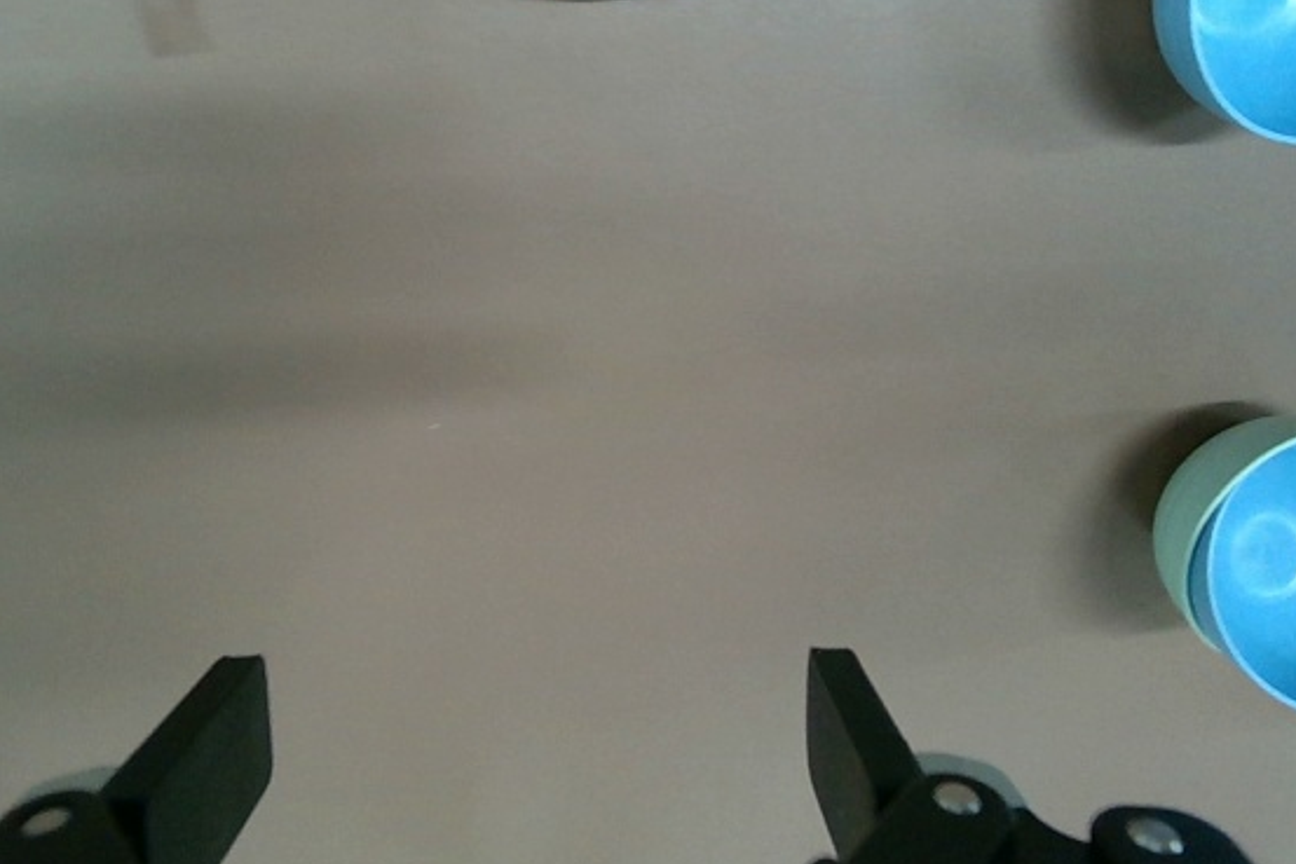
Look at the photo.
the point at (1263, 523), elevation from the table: 0.02 metres
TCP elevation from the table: 0.25 metres
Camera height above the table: 0.39 metres
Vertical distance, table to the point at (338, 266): 0.00 metres
